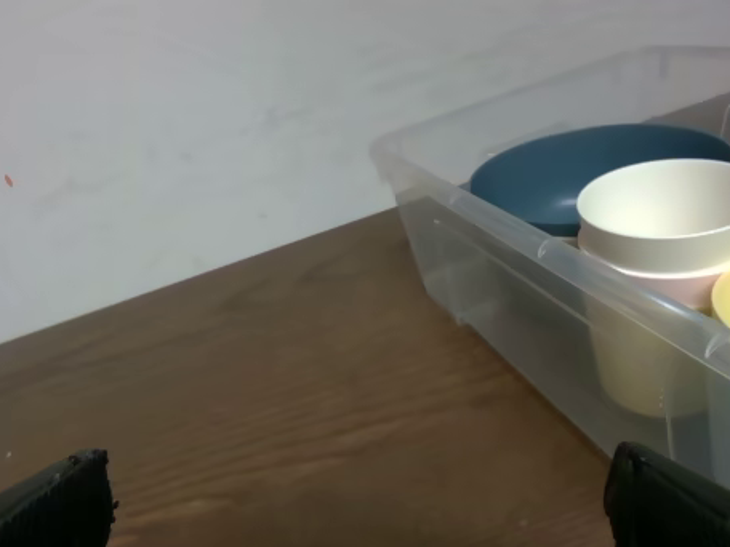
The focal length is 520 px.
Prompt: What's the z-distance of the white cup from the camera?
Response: 25.3 centimetres

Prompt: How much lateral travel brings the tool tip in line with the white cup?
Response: right: 16.0 centimetres

